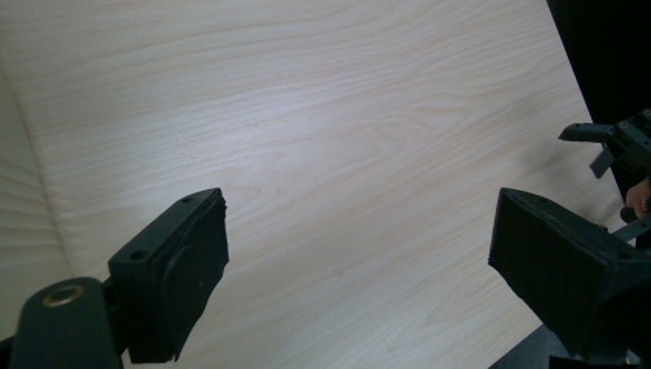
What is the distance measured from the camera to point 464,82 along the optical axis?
0.357 meters

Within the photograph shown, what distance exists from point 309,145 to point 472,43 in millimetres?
230

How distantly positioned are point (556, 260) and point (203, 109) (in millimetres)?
245

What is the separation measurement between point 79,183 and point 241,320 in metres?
0.147

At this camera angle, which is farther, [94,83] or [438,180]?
[438,180]

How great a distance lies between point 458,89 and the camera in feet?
1.154

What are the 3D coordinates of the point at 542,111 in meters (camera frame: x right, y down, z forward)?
(0.259, -0.088, 0.395)

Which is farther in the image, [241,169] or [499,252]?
[241,169]

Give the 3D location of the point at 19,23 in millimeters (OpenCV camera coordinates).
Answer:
(-203, -107, 220)

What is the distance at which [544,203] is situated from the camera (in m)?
0.086

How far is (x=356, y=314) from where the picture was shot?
281 millimetres

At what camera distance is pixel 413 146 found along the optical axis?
0.323 metres

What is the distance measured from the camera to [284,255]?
26.5 centimetres

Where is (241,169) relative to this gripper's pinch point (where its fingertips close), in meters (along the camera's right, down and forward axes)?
(-0.075, -0.019, 0.148)

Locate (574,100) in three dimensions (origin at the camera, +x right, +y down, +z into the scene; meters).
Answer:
(0.317, -0.107, 0.420)

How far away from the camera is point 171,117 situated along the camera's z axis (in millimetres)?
247

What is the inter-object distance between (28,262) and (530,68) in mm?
495

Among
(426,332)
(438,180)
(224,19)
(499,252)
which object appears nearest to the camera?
(499,252)

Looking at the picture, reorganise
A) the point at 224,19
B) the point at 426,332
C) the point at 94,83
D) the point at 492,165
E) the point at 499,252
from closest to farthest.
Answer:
the point at 499,252 < the point at 94,83 < the point at 224,19 < the point at 426,332 < the point at 492,165

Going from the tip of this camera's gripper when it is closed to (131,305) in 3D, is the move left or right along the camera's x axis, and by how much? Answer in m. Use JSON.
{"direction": "left", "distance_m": 0.048}

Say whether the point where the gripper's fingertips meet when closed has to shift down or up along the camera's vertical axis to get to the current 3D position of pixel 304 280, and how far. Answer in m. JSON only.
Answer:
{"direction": "down", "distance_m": 0.070}

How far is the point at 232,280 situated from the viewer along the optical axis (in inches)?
9.82

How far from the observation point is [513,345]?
33.7cm

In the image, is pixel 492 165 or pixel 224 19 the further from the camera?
pixel 492 165

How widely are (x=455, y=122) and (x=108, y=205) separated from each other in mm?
317

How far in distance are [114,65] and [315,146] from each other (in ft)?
0.526

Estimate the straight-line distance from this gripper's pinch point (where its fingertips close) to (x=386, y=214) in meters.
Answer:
0.196
